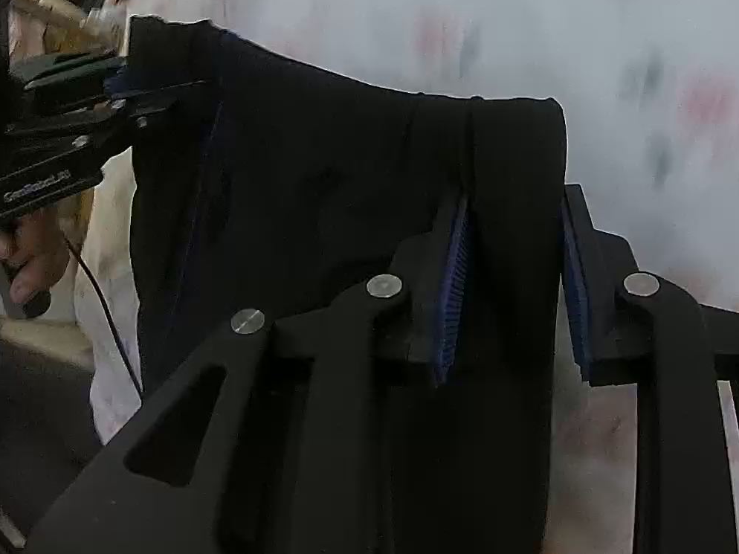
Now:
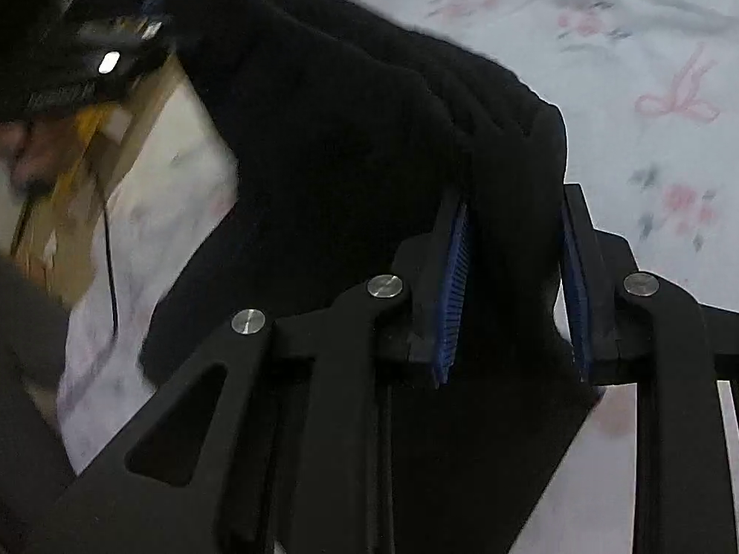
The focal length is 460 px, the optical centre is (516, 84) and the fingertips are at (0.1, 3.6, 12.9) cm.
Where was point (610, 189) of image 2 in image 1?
[592, 105]
